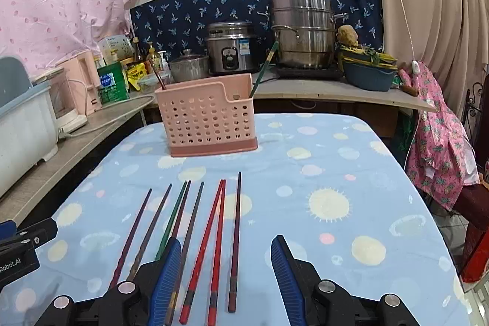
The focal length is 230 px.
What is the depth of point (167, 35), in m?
1.13
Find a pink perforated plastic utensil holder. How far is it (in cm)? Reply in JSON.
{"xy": [208, 119], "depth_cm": 42.5}
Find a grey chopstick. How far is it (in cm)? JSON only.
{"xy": [192, 223], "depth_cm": 31.5}
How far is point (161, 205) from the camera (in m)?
0.35
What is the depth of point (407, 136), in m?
0.74
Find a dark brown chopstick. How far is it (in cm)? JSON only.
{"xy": [236, 241], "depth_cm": 27.9}
